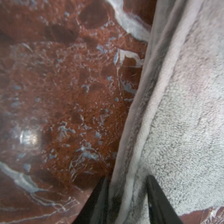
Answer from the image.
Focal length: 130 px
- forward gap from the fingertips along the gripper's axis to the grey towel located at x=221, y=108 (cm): 2.5
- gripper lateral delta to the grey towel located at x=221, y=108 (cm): 7.3 to the right
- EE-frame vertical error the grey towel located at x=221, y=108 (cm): 4.6 up
